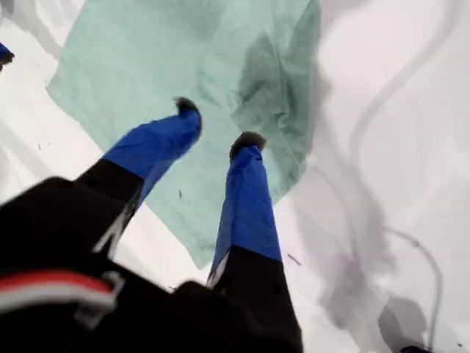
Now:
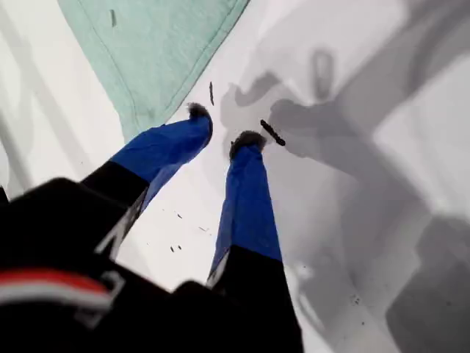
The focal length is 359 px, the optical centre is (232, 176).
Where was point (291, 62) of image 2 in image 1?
[313, 207]
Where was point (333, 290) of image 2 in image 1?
[345, 316]
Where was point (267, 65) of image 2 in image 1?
[300, 207]
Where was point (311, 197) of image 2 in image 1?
[329, 269]
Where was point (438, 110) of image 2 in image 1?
[384, 228]
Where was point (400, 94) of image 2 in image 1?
[367, 222]
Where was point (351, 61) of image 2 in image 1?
[344, 208]
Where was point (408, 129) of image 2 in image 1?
[372, 236]
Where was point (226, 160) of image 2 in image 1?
hidden
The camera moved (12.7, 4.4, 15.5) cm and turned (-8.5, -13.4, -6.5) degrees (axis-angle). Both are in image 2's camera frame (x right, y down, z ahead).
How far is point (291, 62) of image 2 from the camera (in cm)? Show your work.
Same point in image 1: (313, 207)
Lens distortion: small
Without the rotation = (313, 207) rotated by (8.5, 13.4, 6.5) degrees = (406, 169)
Shift in x = 406 - 291 = 115 px
Pixels from centre = 406 - 232 = 174 px
Depth = (focal length * move right - pixels from centre * move ahead) / shift = (359 * 12.7 - 174 * 15.5) / 115 = (4559.3 - 2697) / 115 = 1862.3 / 115 = 16.2 cm
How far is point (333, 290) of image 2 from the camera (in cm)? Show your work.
Same point in image 1: (345, 316)
Lens distortion: small
Without the rotation = (345, 316) rotated by (8.5, 13.4, 6.5) degrees = (422, 285)
Shift in x = 422 - 333 = 89 px
Pixels from centre = 422 - 232 = 190 px
Depth = (focal length * move right - pixels from centre * move ahead) / shift = (359 * 12.7 - 190 * 15.5) / 89 = (4559.3 - 2945) / 89 = 1614.3 / 89 = 18.1 cm
